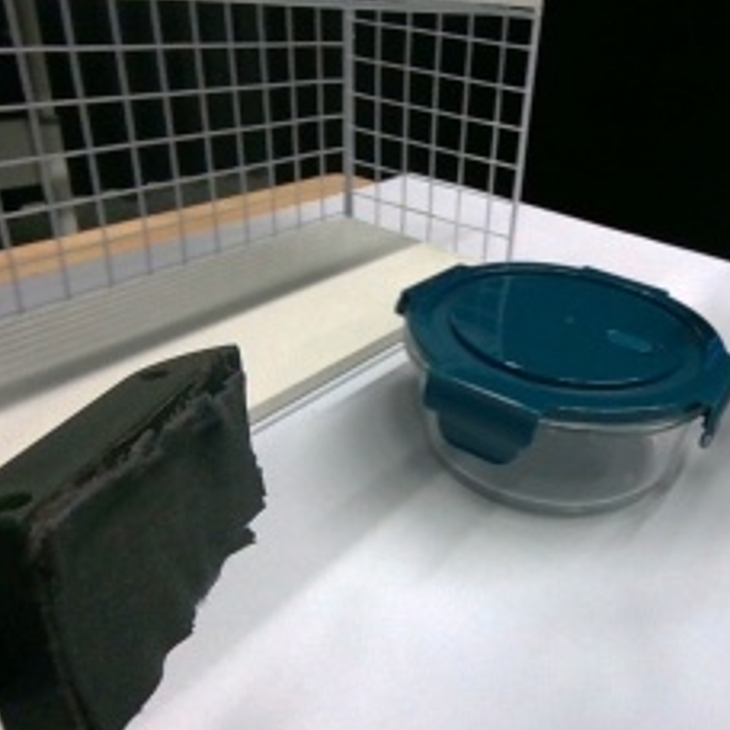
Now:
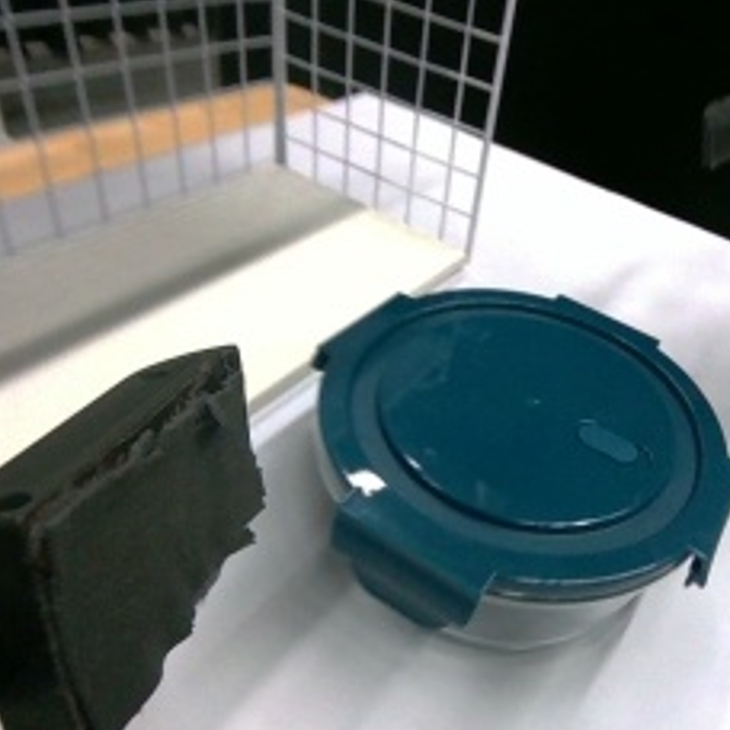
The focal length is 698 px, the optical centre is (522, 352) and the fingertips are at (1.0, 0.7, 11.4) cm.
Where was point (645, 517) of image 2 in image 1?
[662, 384]
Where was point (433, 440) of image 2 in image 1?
[495, 339]
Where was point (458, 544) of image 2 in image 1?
[520, 390]
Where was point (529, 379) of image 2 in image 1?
[565, 309]
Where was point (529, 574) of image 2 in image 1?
[576, 405]
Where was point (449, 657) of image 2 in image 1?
[515, 521]
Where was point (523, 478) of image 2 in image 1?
[565, 359]
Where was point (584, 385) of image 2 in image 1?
[609, 313]
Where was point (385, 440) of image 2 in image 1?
[459, 340]
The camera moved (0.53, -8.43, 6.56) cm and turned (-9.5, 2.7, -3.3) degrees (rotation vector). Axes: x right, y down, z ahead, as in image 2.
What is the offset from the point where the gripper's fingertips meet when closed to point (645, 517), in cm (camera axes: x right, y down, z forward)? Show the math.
Match in image 1: (662, 384)
Lens distortion: small
Without the rotation = (662, 384) rotated by (9.5, -2.7, 3.3) degrees = (630, 275)
Disparity in y = 275 - 517 = -242 px
Pixels from centre = 275 - 352 = -77 px
Depth = (focal length * move down - pixels from centre * move ahead) / disparity = (698 * (-8.43) - (-77) * 6.56) / (-242) = (-5884.14 - (-505.12)) / (-242) = -5379.02 / (-242) = 22.2 cm
Right of the camera = (x - centre x) * depth / focal length = (645 - 522) * 22.2 / 698 = 3.9 cm
Down from the camera = (y - centre y) * depth / focal length = (517 - 352) * 22.2 / 698 = 5.2 cm
Offset = (right, down, depth) - fingertips = (3.9, 5.2, 22.2) - (1.0, 0.7, 11.4) = (2.9, 4.5, 10.8) cm
Is that point where the fingertips would close? no
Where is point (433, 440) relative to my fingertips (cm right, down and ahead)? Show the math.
Match in image 1: (495, 339)
Lens distortion: small
Without the rotation = (495, 339) rotated by (9.5, -2.7, 3.3) degrees = (465, 219)
Disparity in y = 219 - 440 = -221 px
Pixels from centre = 219 - 352 = -133 px
Depth = (focal length * move down - pixels from centre * move ahead) / disparity = (698 * (-8.43) - (-133) * 6.56) / (-221) = (-5884.14 - (-872.48)) / (-221) = -5011.66 / (-221) = 22.7 cm
Right of the camera = (x - centre x) * depth / focal length = (433 - 522) * 22.7 / 698 = -2.9 cm
Down from the camera = (y - centre y) * depth / focal length = (440 - 352) * 22.7 / 698 = 2.9 cm
Offset = (right, down, depth) - fingertips = (-2.9, 2.9, 22.7) - (1.0, 0.7, 11.4) = (-3.9, 2.2, 11.3) cm
Is that point where the fingertips would close? no
